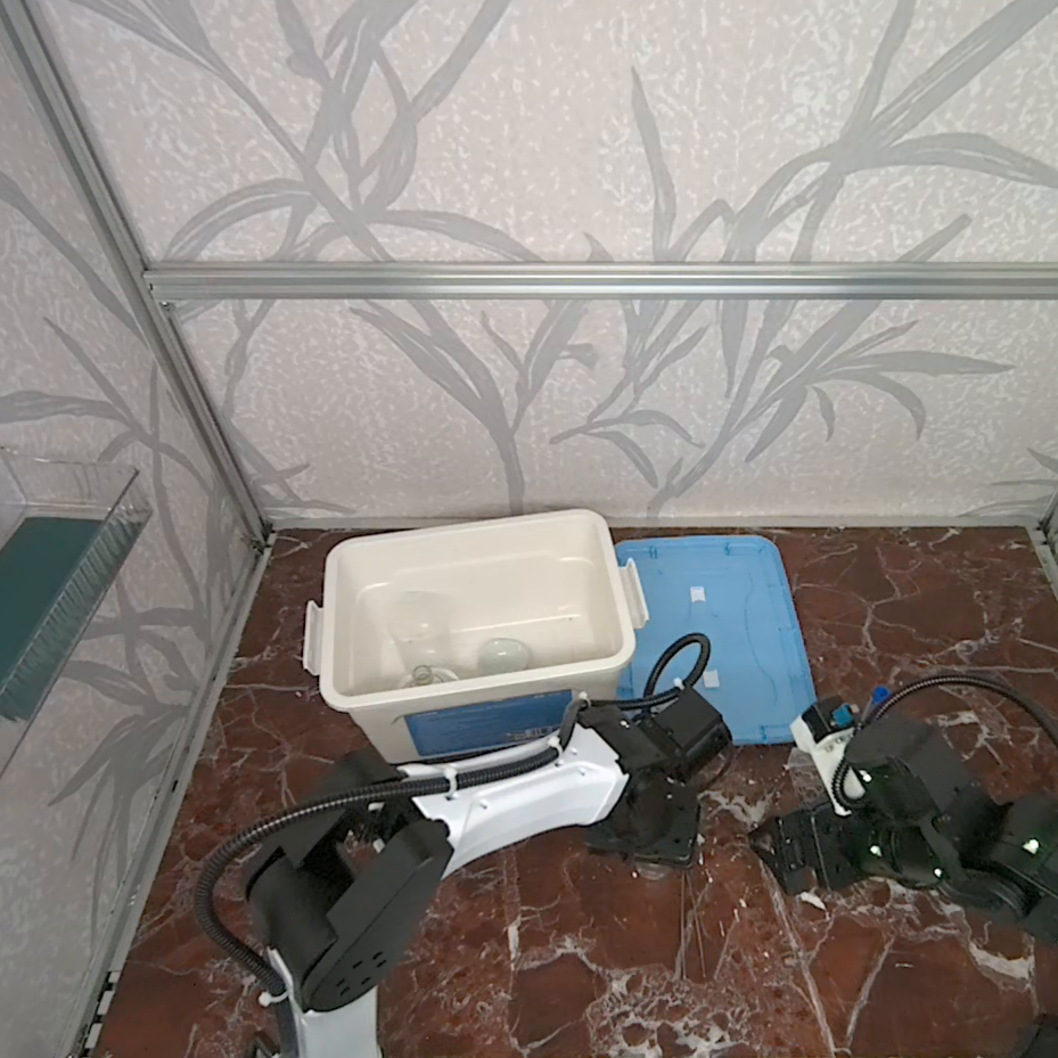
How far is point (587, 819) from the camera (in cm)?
62.3
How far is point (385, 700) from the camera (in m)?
0.847
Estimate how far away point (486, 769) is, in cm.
55.0
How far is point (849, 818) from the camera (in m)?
0.678
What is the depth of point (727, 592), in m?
1.157
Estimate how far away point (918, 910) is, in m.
0.881
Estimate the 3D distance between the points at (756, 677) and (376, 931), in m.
0.677
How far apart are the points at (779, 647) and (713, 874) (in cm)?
31.9
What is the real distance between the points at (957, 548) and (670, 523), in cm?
42.0
